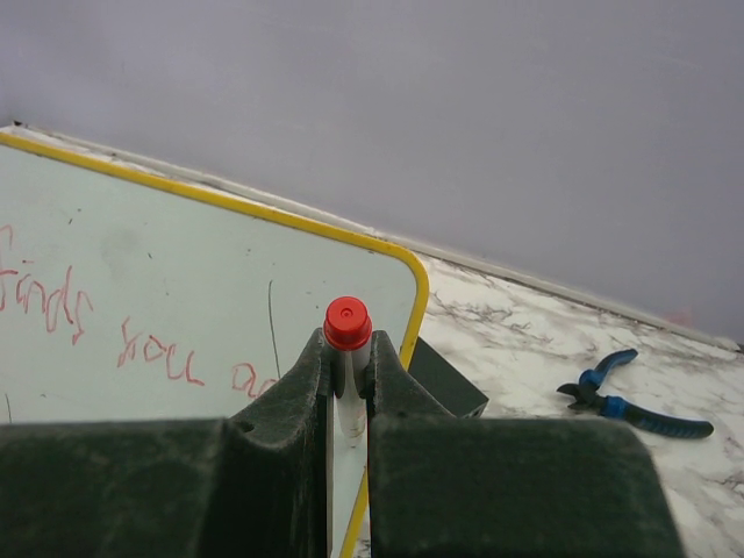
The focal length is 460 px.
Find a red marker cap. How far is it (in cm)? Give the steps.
Location: (347, 326)
Opposite edges: (324, 323), (371, 323)
Size in pixels = 371 - 324 = 47 px
Physical size: about 1.0 cm
Distance from the camera = focal length * physical size / size in pixels = 460 * 1.0 / 47 = 9.8 cm
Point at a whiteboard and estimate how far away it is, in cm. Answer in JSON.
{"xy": [161, 299], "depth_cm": 21.7}
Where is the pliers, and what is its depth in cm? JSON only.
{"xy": [610, 406], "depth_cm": 42.5}
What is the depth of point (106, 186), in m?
0.220
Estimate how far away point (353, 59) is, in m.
0.569
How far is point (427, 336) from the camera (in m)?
0.482
